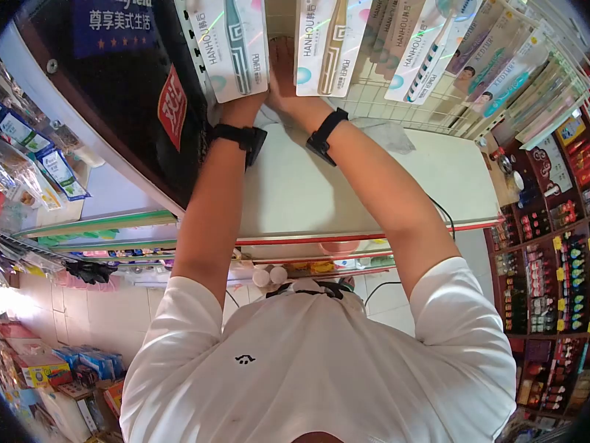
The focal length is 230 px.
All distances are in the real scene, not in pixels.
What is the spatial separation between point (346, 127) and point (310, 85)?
0.273ft

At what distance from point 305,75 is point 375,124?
1.142 feet

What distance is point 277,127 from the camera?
20.01 inches

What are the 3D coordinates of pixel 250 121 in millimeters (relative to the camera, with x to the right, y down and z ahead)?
(-69, -153, 319)

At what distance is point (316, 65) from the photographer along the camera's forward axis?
0.221 m

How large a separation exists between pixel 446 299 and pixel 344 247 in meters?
0.476

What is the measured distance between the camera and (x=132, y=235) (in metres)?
0.571

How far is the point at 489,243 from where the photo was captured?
5.152 feet

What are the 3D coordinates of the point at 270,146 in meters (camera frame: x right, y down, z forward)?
(-0.056, -0.169, 0.493)

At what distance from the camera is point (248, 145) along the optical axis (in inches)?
13.28

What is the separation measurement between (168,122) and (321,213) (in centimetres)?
32.3

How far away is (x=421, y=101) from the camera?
0.261 m

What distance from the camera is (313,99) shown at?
1.030 ft

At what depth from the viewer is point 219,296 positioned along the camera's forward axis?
28.6cm

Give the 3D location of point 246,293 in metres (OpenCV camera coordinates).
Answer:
(-0.330, 0.491, 1.479)

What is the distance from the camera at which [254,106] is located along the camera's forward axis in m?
0.310
